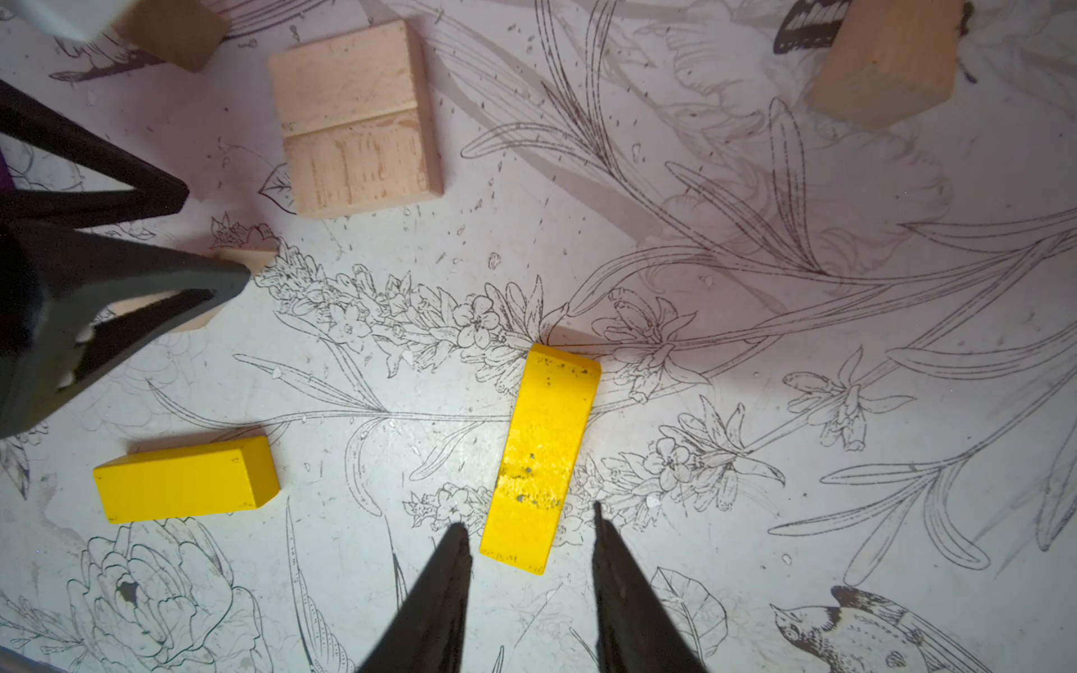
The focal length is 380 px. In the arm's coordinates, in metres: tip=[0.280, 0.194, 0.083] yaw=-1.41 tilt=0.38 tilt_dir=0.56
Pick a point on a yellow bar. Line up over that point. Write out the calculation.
Yellow bar: pixel (541, 454)
Going straight down, the gripper lands at: (555, 444)
Gap right in the picture ≈ -0.006 m
Gap up in the picture ≈ -0.005 m
Picture right, in the arm's axes = (cos(yaw), sin(yaw)) = (cos(-1.41), sin(-1.41)) = (0.160, -0.987)
Picture up, in the arm's axes = (-sin(yaw), cos(yaw)) = (0.987, 0.160)
Move = gap right × picture right + gap up × picture up = -0.006 × (0.160, -0.987) + (-0.005) × (0.987, 0.160) = (-0.006, 0.005) m
Target = tip + move = (0.280, 0.194) + (-0.006, 0.005) = (0.274, 0.199) m
Distance to move = √((-0.006)² + 0.005²) = 0.008 m
Already lined up (within 0.02 m)? 0.008 < 0.02, so yes
